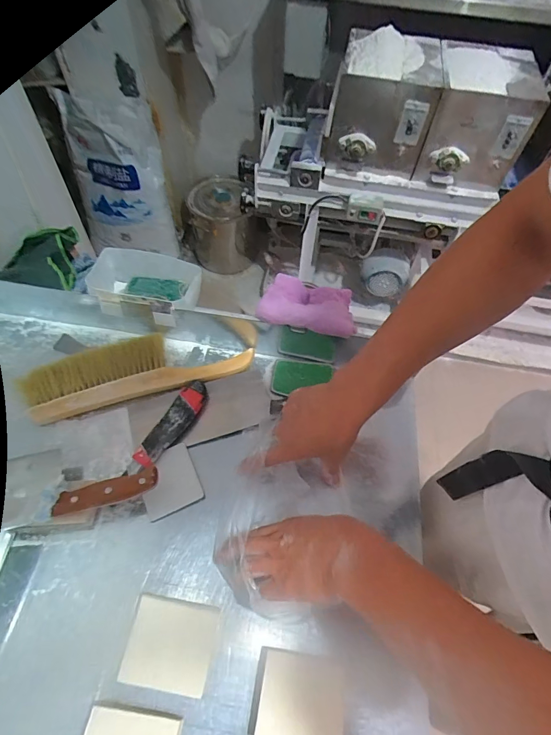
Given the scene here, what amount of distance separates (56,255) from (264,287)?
1.257 m

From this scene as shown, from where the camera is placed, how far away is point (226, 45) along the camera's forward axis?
126.0cm

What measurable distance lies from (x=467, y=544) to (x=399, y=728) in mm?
210

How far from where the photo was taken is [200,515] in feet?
1.682

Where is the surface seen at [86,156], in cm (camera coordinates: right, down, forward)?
(-70.7, -78.7, 145.6)

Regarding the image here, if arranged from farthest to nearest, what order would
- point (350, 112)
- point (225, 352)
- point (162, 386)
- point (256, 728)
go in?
point (350, 112), point (225, 352), point (162, 386), point (256, 728)

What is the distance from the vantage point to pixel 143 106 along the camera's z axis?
4.187 feet

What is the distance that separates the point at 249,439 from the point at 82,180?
1.501 meters

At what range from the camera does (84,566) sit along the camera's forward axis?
1.557ft

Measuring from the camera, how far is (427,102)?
100.6 cm

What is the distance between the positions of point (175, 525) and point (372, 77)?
1.112 meters

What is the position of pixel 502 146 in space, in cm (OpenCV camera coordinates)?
(62.1, -60.5, 106.8)

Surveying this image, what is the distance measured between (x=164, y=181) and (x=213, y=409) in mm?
1311

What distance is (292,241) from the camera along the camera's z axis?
6.608 feet

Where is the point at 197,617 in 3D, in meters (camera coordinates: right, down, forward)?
(-0.091, 0.290, 0.452)

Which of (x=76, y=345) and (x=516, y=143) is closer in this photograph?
(x=76, y=345)

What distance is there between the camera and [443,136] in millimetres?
1064

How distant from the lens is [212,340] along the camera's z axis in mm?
663

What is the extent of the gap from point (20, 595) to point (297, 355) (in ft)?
1.597

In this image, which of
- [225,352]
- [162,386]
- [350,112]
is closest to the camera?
[162,386]

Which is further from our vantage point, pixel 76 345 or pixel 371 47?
pixel 371 47

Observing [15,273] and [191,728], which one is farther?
[15,273]

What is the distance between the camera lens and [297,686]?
1.348 ft
